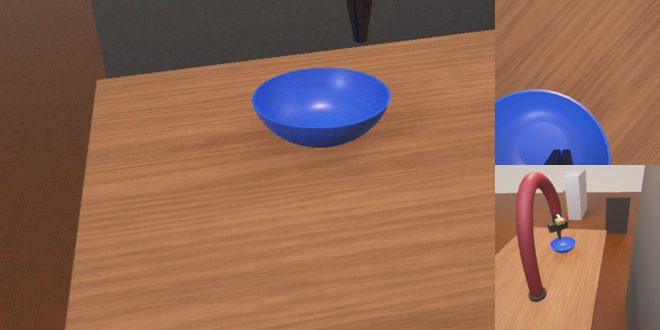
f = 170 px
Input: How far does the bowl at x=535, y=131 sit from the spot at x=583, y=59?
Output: Around 12.9 centimetres, point to point.
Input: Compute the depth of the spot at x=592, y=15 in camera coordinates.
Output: Close to 25.5 centimetres.
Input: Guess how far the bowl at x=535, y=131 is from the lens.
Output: Depth: 25.5 centimetres.
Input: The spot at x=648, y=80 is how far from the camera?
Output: Around 26.4 centimetres.
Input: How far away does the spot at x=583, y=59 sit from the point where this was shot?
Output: It's 25.8 centimetres away.
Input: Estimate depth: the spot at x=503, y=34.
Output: 25.0 centimetres, roughly.
